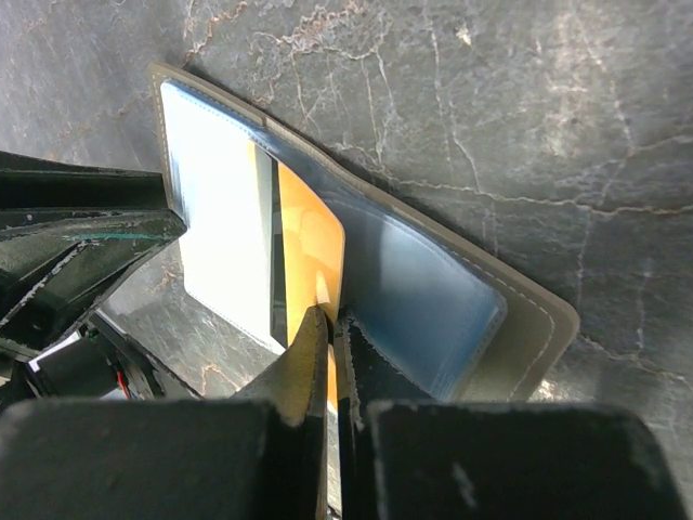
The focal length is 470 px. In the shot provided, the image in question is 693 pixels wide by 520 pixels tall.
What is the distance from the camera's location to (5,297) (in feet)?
0.581

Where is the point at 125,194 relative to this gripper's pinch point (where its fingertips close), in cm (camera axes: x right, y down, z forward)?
(-8.9, -4.5, 4.4)

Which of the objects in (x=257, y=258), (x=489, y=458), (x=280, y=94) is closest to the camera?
(x=489, y=458)

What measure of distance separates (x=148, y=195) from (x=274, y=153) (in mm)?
83

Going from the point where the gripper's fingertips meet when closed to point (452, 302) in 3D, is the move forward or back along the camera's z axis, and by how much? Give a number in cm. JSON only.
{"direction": "back", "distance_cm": 3.3}

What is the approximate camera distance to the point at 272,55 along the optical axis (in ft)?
0.423

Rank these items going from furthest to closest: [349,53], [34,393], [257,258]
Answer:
[34,393] → [257,258] → [349,53]

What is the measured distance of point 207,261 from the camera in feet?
0.677

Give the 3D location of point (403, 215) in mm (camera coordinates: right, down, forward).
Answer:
(15, -11, 120)

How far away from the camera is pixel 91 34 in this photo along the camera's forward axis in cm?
20.5

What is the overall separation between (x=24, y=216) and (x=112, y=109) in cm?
8.7

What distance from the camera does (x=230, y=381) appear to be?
0.277 m

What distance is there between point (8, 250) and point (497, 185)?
0.168m

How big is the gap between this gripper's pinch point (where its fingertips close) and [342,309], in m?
0.007

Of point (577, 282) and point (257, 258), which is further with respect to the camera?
point (257, 258)

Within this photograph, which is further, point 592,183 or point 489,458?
point 592,183

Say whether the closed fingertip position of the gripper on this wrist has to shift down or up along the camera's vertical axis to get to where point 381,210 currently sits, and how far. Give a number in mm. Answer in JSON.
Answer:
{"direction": "up", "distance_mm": 30}

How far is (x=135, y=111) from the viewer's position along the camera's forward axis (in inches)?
8.10

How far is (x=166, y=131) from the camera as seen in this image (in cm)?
18.2

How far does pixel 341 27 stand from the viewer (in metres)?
0.109

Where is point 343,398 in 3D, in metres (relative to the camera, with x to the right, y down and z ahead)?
(0.000, 0.024, 0.081)

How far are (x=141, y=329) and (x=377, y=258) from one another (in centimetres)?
31.5

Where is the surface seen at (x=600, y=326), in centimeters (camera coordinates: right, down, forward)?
(5.2, 1.4, 9.6)

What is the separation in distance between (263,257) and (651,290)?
0.123m

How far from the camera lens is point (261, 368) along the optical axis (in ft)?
0.765

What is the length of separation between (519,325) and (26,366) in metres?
0.476

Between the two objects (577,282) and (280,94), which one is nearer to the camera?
(577,282)
